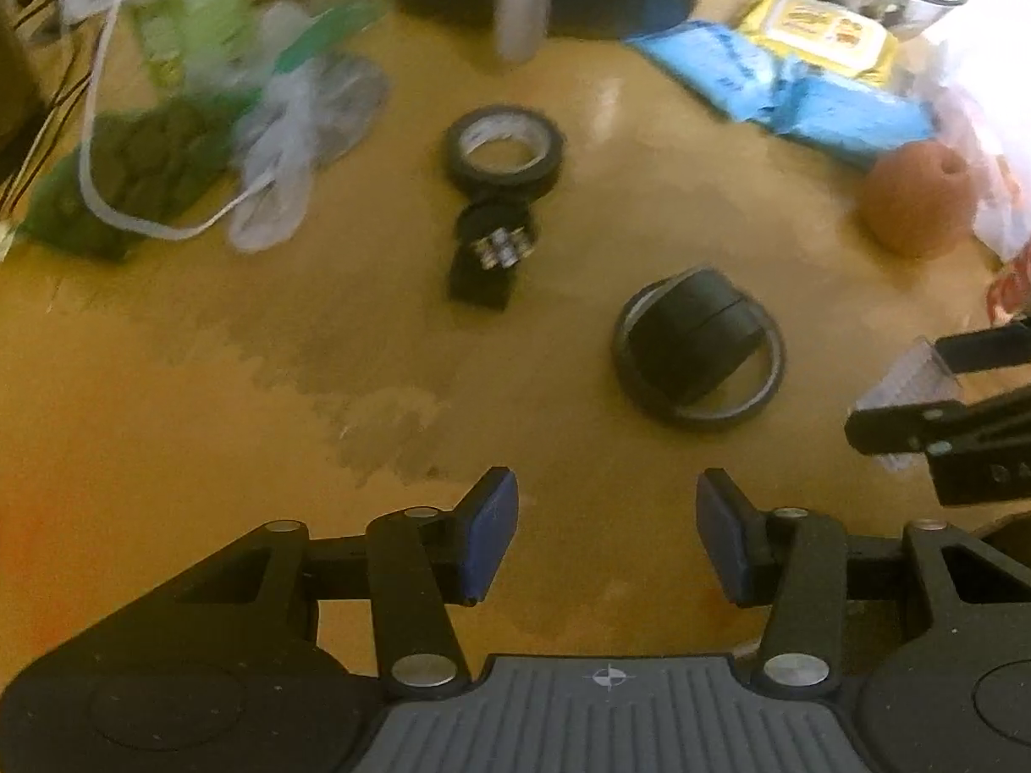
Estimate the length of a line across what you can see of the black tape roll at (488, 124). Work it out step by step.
Physical span ≈ 7.0 cm
Edge pixels: (444, 147), (562, 155)
Span in pixels = √((562 − 444)² + (155 − 147)²) = 118 px
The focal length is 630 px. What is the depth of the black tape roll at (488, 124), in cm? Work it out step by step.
Depth = focal length × physical span ÷ span in pixels = 630 × 7.0 ÷ 118 = 37.4 cm
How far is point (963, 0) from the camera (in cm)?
44.1
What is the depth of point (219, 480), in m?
0.249
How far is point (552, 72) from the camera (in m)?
0.426
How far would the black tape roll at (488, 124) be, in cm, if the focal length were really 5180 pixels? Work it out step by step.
Depth = focal length × physical span ÷ span in pixels = 5180 × 7.0 ÷ 118 = 307.3 cm
